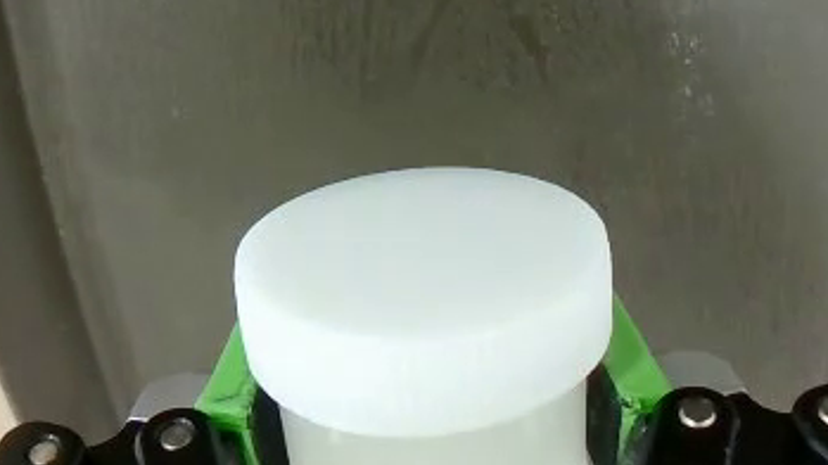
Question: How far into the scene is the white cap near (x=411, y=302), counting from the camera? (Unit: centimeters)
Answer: 11.6

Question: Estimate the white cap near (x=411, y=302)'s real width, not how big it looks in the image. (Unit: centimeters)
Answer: 5.5

